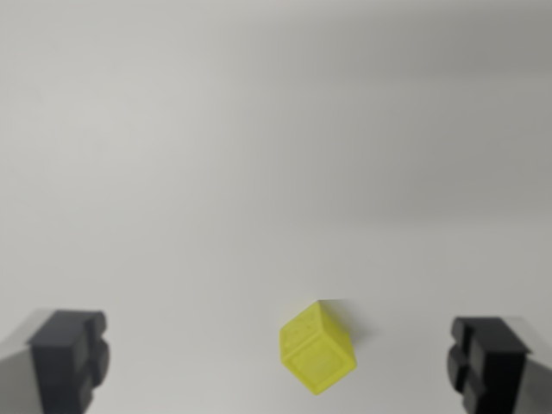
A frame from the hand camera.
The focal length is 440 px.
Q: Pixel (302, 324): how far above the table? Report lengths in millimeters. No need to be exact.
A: 20
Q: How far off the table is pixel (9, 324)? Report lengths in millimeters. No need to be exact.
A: 0
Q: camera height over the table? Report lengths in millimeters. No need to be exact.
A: 409
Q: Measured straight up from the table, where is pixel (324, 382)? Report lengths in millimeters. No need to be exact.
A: 49
